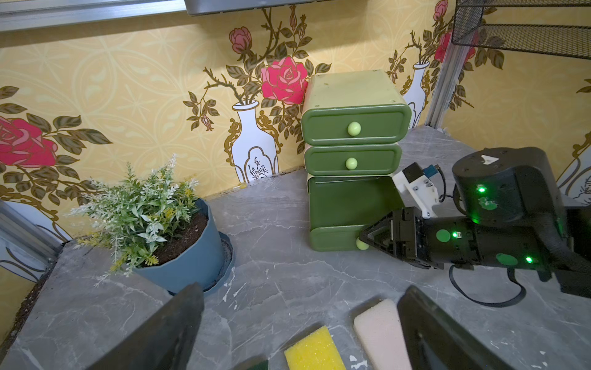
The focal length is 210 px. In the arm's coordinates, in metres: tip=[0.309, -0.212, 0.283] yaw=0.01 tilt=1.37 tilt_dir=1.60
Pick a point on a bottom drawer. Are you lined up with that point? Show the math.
Bottom drawer: pixel (349, 202)
Going straight down, the gripper lands: below the picture
Error right in the picture ≈ 0.091 m
Error up in the picture ≈ 0.252 m
Picture right, in the arm's axes = (cos(yaw), sin(yaw)) = (cos(0.01), sin(0.01)) = (1.000, 0.010)
Picture up, in the arm's axes = (-sin(yaw), cos(yaw)) = (-0.010, 1.000)
Move = error right × picture right + error up × picture up = 0.091 × (1.000, 0.010) + 0.252 × (-0.010, 1.000) = (0.088, 0.253) m
New position = tip + move = (0.309, -0.212) + (0.088, 0.253) = (0.397, 0.041) m
Distance to move = √(0.088² + 0.253²) = 0.268 m
Lined up (within 0.02 m)? 0.268 ≥ 0.02, so no
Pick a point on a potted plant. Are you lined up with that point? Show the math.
Potted plant: pixel (152, 240)
Going straight down, the gripper lands: below the picture
Error right in the picture ≈ -0.187 m
Error up in the picture ≈ 0.112 m
Picture right, in the arm's axes = (cos(yaw), sin(yaw)) = (cos(0.01), sin(0.01)) = (1.000, 0.010)
Picture up, in the arm's axes = (-sin(yaw), cos(yaw)) = (-0.010, 1.000)
Move = error right × picture right + error up × picture up = -0.187 × (1.000, 0.010) + 0.112 × (-0.010, 1.000) = (-0.188, 0.110) m
New position = tip + move = (0.309, -0.212) + (-0.188, 0.110) = (0.121, -0.102) m
Distance to move = √((-0.188)² + 0.110²) = 0.218 m
Lined up (within 0.02 m)? 0.218 ≥ 0.02, so no
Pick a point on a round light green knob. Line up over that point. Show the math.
Round light green knob: pixel (354, 129)
Going straight down, the gripper lands: below the picture
Error right in the picture ≈ 0.098 m
Error up in the picture ≈ 0.305 m
Picture right, in the arm's axes = (cos(yaw), sin(yaw)) = (cos(0.01), sin(0.01)) = (1.000, 0.010)
Picture up, in the arm's axes = (-sin(yaw), cos(yaw)) = (-0.010, 1.000)
Move = error right × picture right + error up × picture up = 0.098 × (1.000, 0.010) + 0.305 × (-0.010, 1.000) = (0.095, 0.306) m
New position = tip + move = (0.309, -0.212) + (0.095, 0.306) = (0.404, 0.094) m
Distance to move = √(0.095² + 0.306²) = 0.320 m
Lined up to begin with (within 0.02 m)? 0.320 ≥ 0.02, so no
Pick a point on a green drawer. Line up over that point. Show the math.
Green drawer: pixel (378, 157)
Going straight down, the gripper lands: below the picture
Error right in the picture ≈ 0.154 m
Error up in the picture ≈ 0.308 m
Picture right, in the arm's axes = (cos(yaw), sin(yaw)) = (cos(0.01), sin(0.01)) = (1.000, 0.010)
Picture up, in the arm's axes = (-sin(yaw), cos(yaw)) = (-0.010, 1.000)
Move = error right × picture right + error up × picture up = 0.154 × (1.000, 0.010) + 0.308 × (-0.010, 1.000) = (0.151, 0.310) m
New position = tip + move = (0.309, -0.212) + (0.151, 0.310) = (0.460, 0.098) m
Distance to move = √(0.151² + 0.310²) = 0.345 m
Lined up to begin with (within 0.02 m)? 0.345 ≥ 0.02, so no
